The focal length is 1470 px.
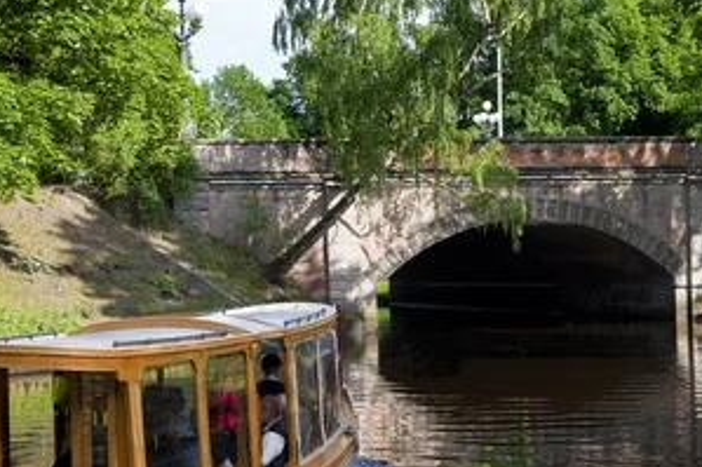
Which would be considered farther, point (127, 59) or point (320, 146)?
point (320, 146)

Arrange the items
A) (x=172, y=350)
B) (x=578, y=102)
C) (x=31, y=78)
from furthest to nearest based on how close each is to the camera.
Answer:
1. (x=578, y=102)
2. (x=31, y=78)
3. (x=172, y=350)

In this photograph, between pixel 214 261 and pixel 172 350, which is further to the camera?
pixel 214 261

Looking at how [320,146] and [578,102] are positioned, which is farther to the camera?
[578,102]

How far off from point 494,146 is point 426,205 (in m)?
5.00

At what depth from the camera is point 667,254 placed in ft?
155

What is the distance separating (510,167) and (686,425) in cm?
1954

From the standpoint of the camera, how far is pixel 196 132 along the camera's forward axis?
174 feet

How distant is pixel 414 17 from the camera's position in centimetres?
4086

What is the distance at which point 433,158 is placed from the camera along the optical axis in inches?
1668

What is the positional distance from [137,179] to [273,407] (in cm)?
3106

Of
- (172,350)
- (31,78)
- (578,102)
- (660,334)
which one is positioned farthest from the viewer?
(578,102)

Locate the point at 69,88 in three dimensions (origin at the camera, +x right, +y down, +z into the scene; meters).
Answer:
(-6.79, -3.51, 35.67)

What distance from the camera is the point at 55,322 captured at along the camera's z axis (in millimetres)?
35933

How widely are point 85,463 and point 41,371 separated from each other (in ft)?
2.67

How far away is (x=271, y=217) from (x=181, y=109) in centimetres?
735

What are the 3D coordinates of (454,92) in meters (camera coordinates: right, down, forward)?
(2.84, -3.86, 40.32)

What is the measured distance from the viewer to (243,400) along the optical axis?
13085 mm

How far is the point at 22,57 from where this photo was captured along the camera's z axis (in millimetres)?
36345

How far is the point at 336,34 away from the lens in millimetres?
40588

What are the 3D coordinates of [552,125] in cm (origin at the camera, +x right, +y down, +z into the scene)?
(925, -495, 6716)

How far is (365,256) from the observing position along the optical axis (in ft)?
152

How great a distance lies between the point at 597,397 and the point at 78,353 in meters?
16.8
